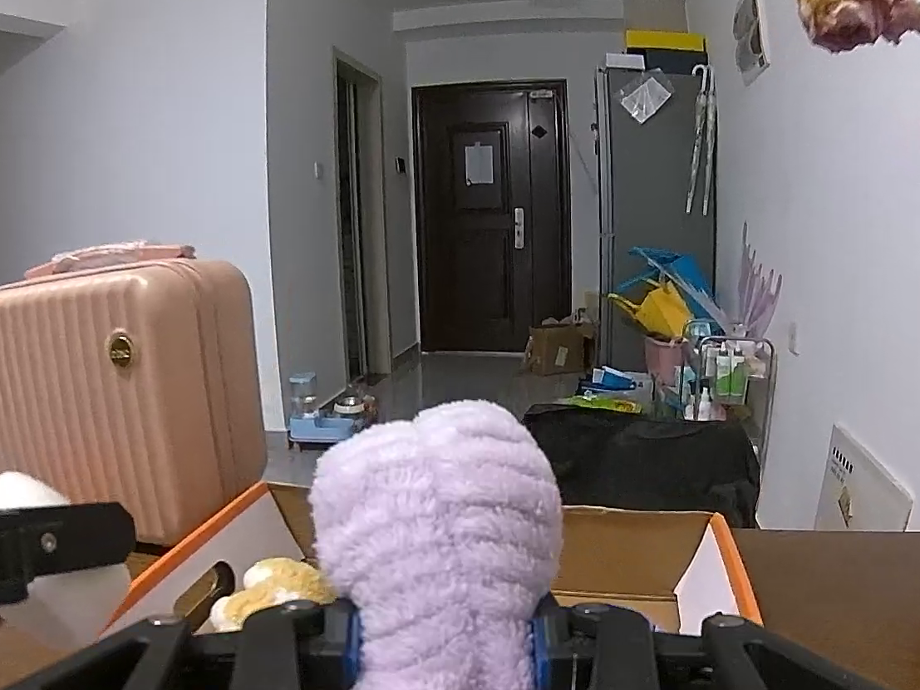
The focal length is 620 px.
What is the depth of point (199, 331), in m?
0.447
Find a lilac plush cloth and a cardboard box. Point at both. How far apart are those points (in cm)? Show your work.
Lilac plush cloth: at (437, 515), depth ≈ 11.0 cm
Cardboard box: at (558, 346), depth ≈ 409.5 cm
Difference in the image plane ≈ 96.2 cm
Depth difference = 409.5 - 11.0 = 398.5 cm
Distance = sqrt(difference in the image plane^2 + depth difference^2) = sqrt(96.2^2 + 398.5^2) = 409.9 cm
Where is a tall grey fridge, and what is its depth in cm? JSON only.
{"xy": [645, 161], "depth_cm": 254.5}
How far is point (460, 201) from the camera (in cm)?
446.5
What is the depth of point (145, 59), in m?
2.379
